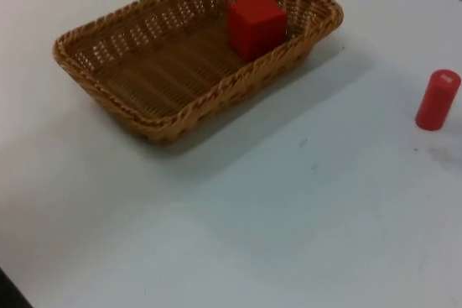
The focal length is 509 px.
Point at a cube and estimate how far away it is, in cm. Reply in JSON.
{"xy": [257, 28], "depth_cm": 56.9}
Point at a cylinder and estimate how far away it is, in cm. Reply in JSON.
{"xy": [437, 100], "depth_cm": 51.7}
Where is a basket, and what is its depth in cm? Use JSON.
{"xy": [161, 75], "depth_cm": 59.8}
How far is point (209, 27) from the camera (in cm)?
65.5
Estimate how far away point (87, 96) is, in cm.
60.3
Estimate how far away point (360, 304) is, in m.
0.426
